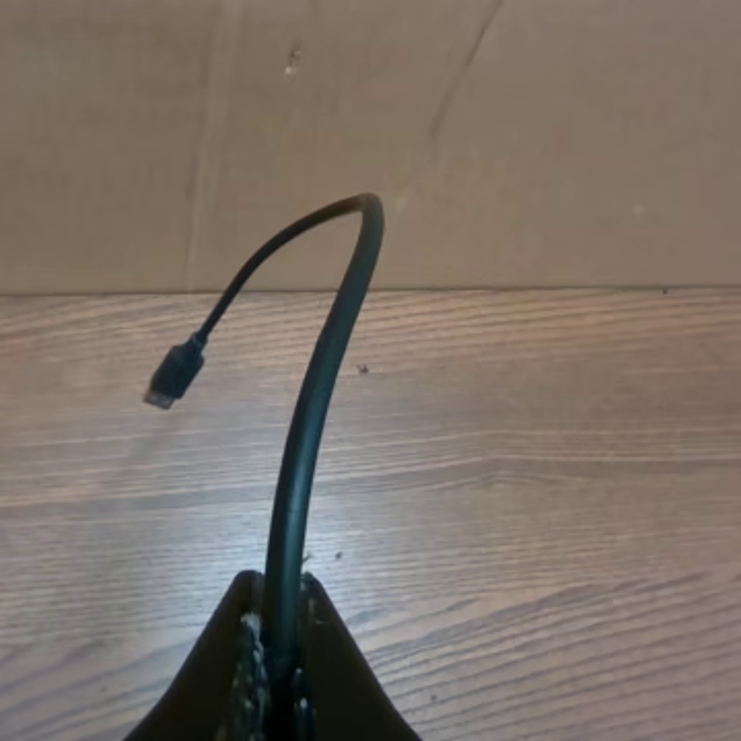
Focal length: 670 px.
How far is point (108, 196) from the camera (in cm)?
43.3
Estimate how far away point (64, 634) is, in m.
0.430
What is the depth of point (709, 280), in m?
0.631
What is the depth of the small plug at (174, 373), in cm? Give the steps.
Real size ~ 5.9 cm
Edge pixels: (156, 403), (196, 341)
Size in the image = sqrt((196 - 156)**2 + (403 - 341)**2) = 74 px
Depth = focal length * real size / size in the image = 670 * 5.9 / 74 = 53.4 cm
